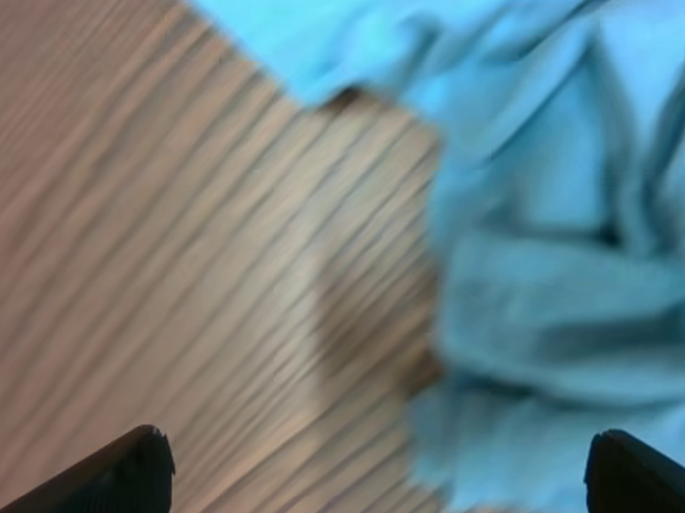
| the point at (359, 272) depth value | 18 cm |
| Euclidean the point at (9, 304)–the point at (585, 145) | 20 cm |
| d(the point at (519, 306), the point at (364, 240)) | 5 cm |
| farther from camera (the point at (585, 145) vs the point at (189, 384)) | the point at (189, 384) |
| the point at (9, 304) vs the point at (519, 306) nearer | the point at (519, 306) |
